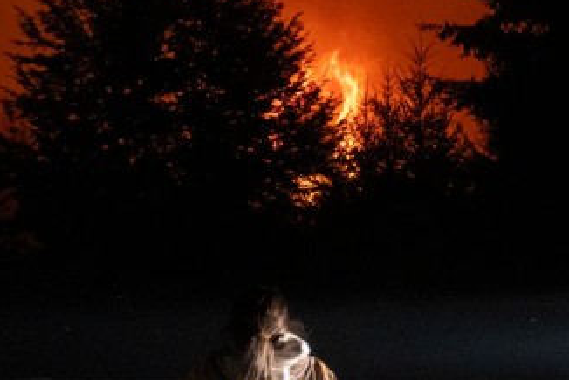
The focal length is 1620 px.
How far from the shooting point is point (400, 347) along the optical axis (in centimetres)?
2435

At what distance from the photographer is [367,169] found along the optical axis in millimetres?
46269

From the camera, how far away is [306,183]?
44171mm

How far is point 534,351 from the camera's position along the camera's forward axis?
22224mm

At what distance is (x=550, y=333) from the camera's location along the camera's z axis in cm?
2586

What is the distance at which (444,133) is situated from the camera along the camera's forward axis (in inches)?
1954

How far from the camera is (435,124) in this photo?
50.1 metres

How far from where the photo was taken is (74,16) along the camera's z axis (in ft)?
150

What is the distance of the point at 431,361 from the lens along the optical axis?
21.7 metres
